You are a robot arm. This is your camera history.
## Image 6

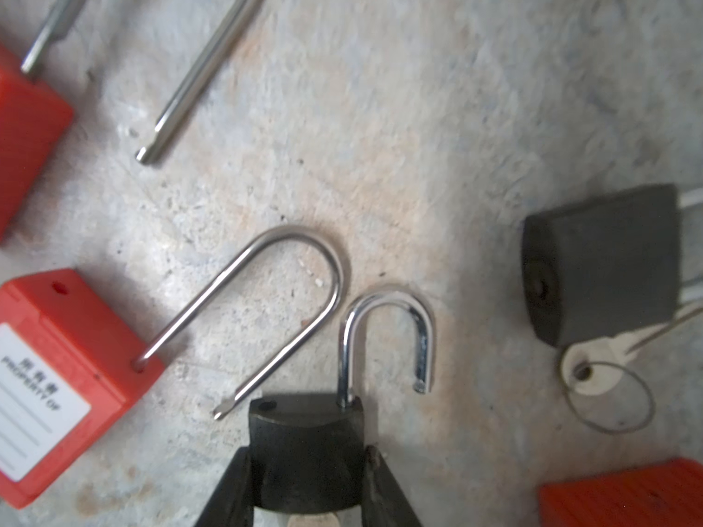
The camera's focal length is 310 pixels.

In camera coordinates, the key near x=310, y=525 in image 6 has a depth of 89 mm.
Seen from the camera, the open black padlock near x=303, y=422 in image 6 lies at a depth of 81 mm.
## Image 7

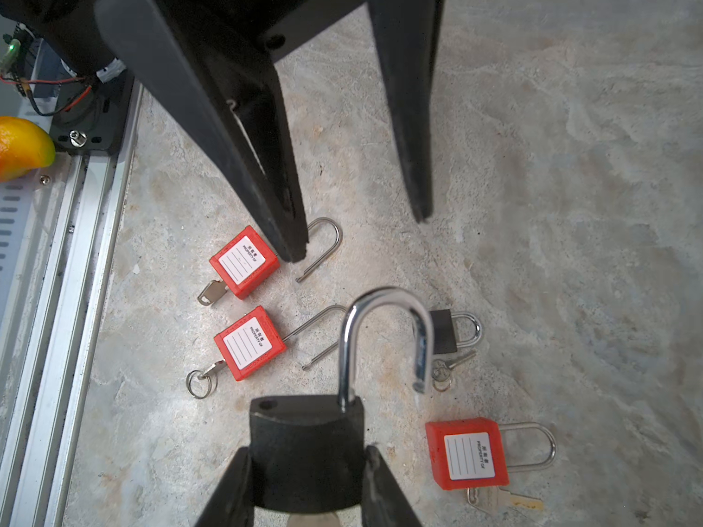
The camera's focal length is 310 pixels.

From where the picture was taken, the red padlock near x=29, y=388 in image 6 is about 61 mm away.
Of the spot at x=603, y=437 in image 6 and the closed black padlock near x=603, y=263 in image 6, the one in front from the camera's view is the closed black padlock near x=603, y=263 in image 6.
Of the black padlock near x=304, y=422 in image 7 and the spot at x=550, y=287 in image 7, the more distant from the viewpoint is the spot at x=550, y=287 in image 7.
